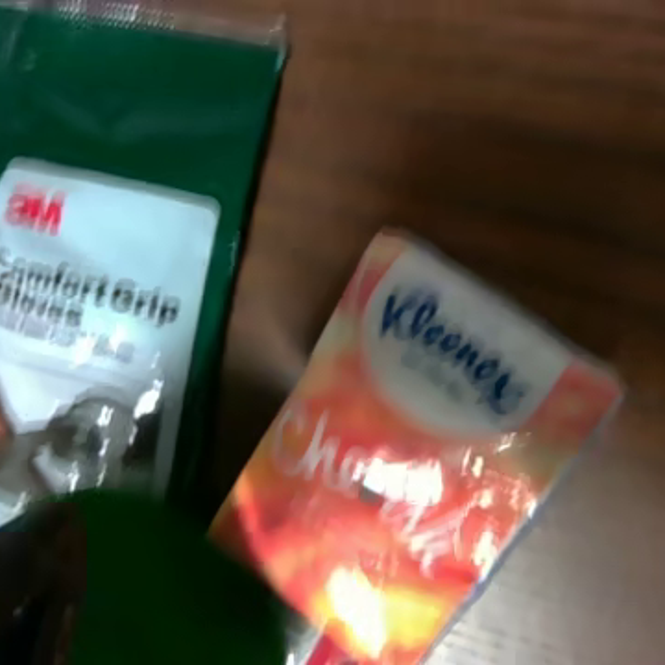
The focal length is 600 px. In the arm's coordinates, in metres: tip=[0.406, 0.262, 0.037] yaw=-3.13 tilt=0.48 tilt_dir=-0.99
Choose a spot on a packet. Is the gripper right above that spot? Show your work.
Packet: pixel (446, 409)
Where the gripper would land: (401, 515)
Error right in the image ~ 0.008 m
Error up in the image ~ 0.021 m
Image right, in the arm's axes = (cos(yaw), sin(yaw)) = (cos(-3.13), sin(-3.13)) = (-1.000, -0.012)
Image up, in the arm's axes = (-sin(yaw), cos(yaw)) = (0.012, -1.000)
Move = error right * image right + error up * image up = 0.008 * (-1.000, -0.012) + 0.021 * (0.012, -1.000) = (-0.008, -0.021) m
Target = tip + move = (0.406, 0.262) + (-0.008, -0.021) = (0.398, 0.241) m
Distance to move = sqrt((-0.008)**2 + (-0.021)**2) = 0.022 m
Lined up (within 0.02 m)? 0.022 >= 0.02, so no
